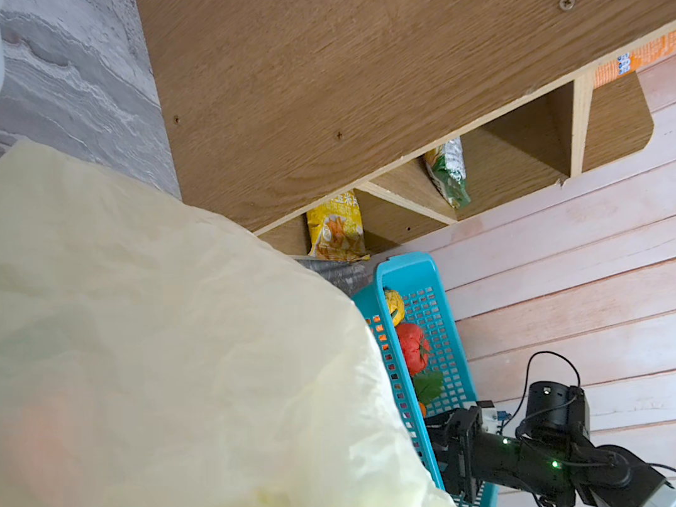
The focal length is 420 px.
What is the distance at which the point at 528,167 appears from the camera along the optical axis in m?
0.546

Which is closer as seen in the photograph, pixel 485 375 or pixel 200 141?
pixel 200 141

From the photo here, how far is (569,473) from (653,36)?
41.8cm

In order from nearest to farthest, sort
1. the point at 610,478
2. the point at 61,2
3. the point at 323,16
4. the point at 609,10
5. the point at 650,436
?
the point at 609,10 → the point at 323,16 → the point at 61,2 → the point at 610,478 → the point at 650,436

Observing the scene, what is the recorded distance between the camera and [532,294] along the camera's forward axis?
673 mm

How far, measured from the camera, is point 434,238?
0.744m

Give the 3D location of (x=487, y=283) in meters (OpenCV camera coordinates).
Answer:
(0.246, 0.050, 0.703)

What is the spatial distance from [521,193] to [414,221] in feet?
0.468

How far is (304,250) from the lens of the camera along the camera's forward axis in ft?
1.680

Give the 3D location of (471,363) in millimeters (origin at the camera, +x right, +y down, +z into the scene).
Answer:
(228, 180, 714)

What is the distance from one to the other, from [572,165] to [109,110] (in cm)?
45.3

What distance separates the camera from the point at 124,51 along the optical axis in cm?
39.7

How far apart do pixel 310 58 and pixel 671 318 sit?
0.597 metres

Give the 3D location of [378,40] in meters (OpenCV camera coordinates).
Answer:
(0.028, -0.136, 0.308)

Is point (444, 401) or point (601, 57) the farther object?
point (444, 401)

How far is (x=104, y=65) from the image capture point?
371 mm

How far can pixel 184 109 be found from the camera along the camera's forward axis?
39.8 centimetres

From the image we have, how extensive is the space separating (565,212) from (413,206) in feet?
1.139

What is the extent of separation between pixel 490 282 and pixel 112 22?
0.598 meters

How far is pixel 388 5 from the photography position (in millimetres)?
305

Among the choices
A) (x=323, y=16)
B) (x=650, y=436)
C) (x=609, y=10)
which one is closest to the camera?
(x=609, y=10)

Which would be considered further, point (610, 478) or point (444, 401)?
point (444, 401)

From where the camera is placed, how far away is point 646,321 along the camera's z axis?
60.7cm
